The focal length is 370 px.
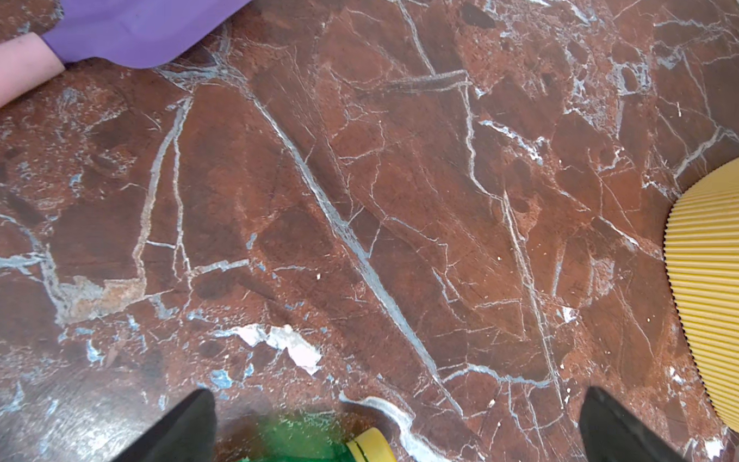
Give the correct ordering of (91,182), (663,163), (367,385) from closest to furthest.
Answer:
1. (91,182)
2. (367,385)
3. (663,163)

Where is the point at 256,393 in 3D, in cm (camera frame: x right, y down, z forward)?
(-5.6, 7.7, 19.8)

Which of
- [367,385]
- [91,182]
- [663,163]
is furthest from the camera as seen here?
[663,163]

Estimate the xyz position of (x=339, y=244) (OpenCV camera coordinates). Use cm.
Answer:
(-1.6, 0.6, 21.2)

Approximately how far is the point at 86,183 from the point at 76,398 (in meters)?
0.091

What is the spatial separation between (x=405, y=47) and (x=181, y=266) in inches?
6.90

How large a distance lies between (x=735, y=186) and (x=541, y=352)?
0.622 feet

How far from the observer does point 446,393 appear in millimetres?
225

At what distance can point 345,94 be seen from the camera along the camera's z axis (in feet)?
0.707

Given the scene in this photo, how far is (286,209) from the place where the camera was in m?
0.205

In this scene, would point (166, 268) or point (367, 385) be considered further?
point (367, 385)

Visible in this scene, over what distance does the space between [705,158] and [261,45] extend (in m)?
0.370

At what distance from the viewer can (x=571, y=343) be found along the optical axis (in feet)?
0.822

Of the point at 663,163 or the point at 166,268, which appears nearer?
the point at 166,268

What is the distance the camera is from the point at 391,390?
216mm

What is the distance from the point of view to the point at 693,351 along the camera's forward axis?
0.276 meters

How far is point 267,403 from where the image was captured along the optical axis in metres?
0.200

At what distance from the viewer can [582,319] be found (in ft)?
0.833

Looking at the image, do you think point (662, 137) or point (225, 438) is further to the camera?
point (662, 137)

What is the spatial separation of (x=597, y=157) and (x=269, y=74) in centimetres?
24.0

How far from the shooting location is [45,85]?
0.587 ft

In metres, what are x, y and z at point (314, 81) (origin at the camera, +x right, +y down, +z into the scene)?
(-0.032, -0.081, 0.211)

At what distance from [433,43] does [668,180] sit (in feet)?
0.740
